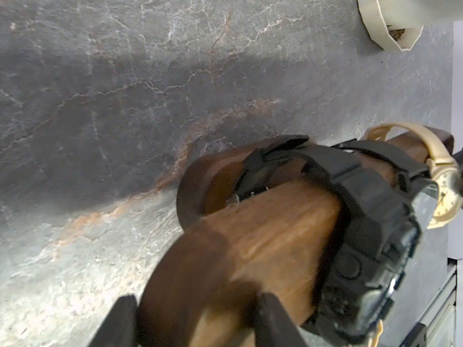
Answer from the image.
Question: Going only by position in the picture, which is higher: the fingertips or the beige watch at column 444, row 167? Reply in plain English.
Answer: In the picture, the beige watch at column 444, row 167 appears higher than the fingertips.

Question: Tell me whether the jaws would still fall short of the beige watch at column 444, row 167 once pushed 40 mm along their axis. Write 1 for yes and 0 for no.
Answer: 1

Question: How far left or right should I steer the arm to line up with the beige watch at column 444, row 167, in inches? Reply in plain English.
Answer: The lateral offset of the beige watch at column 444, row 167 from the gripper fingertips is 5.5 in to the right.

